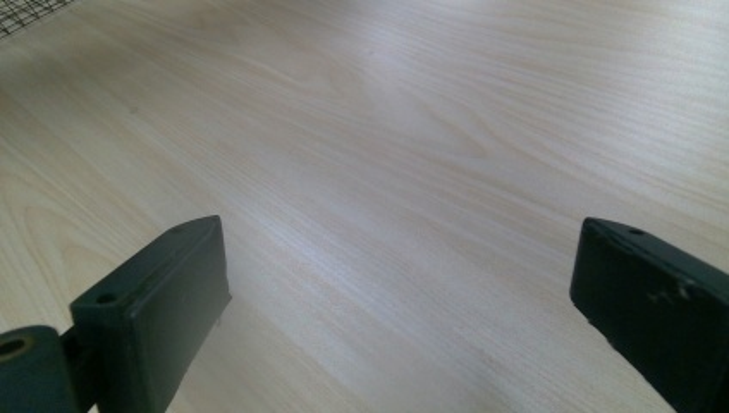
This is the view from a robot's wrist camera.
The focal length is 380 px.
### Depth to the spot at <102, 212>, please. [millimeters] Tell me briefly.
In camera coordinates, the spot at <102, 212> has a depth of 193 millimeters.

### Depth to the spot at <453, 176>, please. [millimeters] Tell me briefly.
In camera coordinates, the spot at <453, 176> has a depth of 187 millimeters.

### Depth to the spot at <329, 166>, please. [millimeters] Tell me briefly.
In camera coordinates, the spot at <329, 166> has a depth of 197 millimeters.

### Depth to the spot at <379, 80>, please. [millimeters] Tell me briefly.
In camera coordinates, the spot at <379, 80> has a depth of 233 millimeters.

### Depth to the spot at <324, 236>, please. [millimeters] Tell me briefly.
In camera coordinates, the spot at <324, 236> has a depth of 174 millimeters.

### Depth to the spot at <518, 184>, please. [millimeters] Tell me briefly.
In camera coordinates, the spot at <518, 184> has a depth of 181 millimeters.

